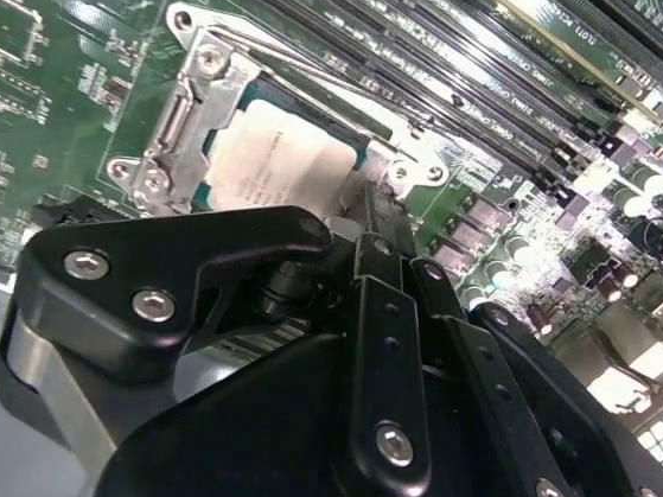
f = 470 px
> Calculate the distance from the spot at (552, 325) to the spot at (445, 303). (Unit: centimeters)
10.9
> What's the distance from my viewpoint to the spot at (516, 202) (centimeters)?
17.1
> The spot at (373, 42) is how far from the camera (centimeters)?
14.2
> Quick one: depth of the spot at (445, 303) (centimeters)?
11.3
> Which sits in front relative to the camera, the spot at (240, 402) or the spot at (552, 325)?
spot at (240, 402)
> Depth to the spot at (84, 17), please. (Unit: centimeters)
14.2
